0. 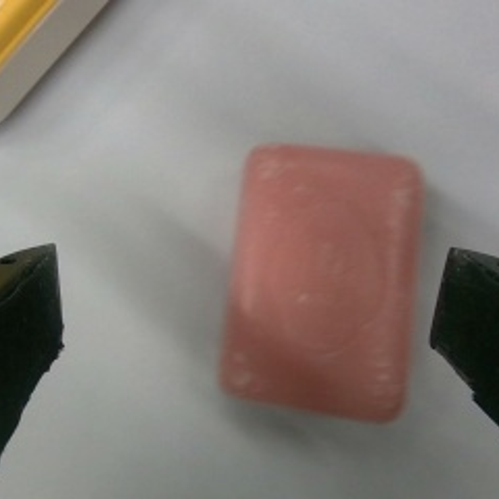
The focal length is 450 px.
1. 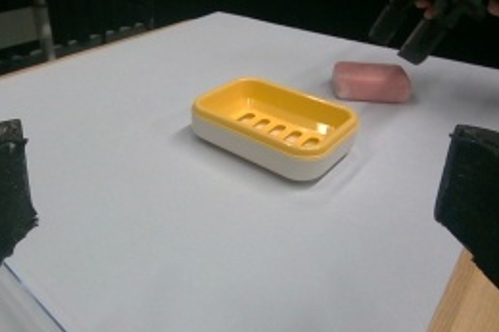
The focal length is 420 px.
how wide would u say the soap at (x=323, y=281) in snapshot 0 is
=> 0.051 meters
